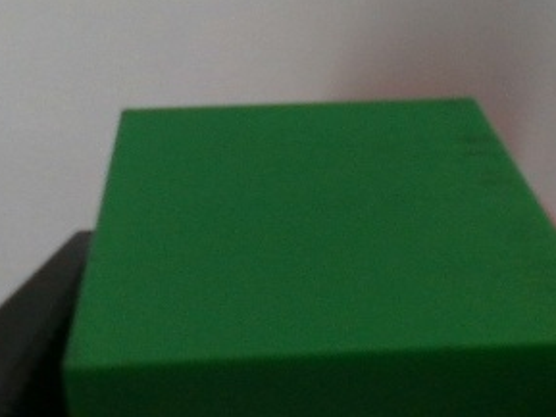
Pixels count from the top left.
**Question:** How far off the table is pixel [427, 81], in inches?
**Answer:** 0.0

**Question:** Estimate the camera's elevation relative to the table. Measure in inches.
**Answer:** 7.5

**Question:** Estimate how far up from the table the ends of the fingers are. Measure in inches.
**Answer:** 3.1

